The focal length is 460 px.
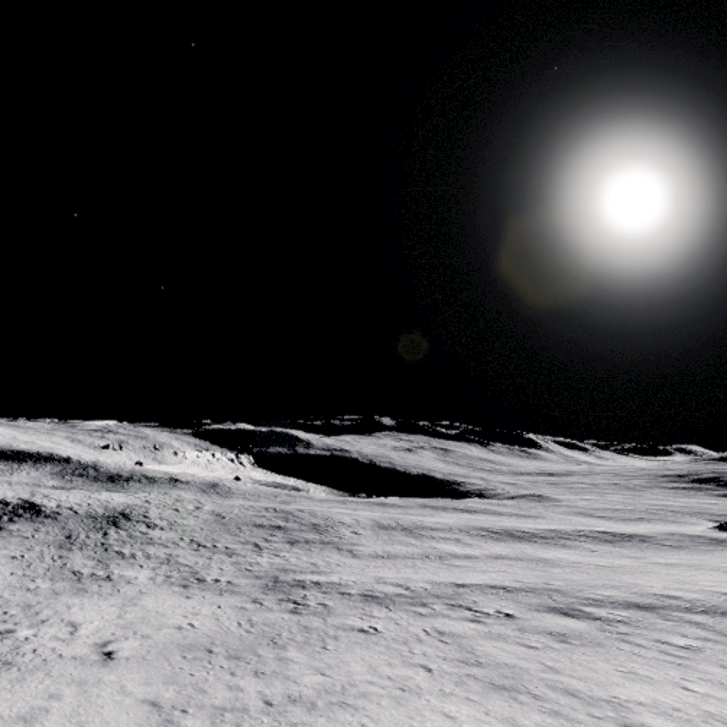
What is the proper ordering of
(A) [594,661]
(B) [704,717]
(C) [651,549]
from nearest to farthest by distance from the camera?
(B) [704,717], (A) [594,661], (C) [651,549]

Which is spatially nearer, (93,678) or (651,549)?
(93,678)

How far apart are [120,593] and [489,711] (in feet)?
66.7

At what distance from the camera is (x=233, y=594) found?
22039 mm

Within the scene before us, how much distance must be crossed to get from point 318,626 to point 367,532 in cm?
3108

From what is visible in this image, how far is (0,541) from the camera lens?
33356 mm

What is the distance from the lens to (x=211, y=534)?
4071cm

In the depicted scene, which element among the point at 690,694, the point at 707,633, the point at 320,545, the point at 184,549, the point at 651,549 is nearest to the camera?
the point at 690,694

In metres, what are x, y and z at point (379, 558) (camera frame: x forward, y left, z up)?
(34.22, -1.18, -15.16)

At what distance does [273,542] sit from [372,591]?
18653 mm

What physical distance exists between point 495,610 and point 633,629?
497 centimetres

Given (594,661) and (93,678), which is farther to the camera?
(594,661)

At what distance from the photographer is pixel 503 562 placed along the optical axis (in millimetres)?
33664

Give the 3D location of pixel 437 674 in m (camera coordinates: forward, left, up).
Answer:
(11.90, -1.96, -8.42)

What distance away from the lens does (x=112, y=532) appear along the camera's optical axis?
38533 millimetres

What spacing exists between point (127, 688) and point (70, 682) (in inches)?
66.8

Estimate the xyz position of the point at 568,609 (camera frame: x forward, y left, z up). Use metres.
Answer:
(19.06, -8.62, -10.55)

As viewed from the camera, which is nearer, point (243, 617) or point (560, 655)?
point (560, 655)

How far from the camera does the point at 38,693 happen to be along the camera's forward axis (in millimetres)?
10506

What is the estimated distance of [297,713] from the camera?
963 cm

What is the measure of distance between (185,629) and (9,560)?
2107cm

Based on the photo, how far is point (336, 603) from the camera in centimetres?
2000

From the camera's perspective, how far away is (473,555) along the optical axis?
37.2 meters
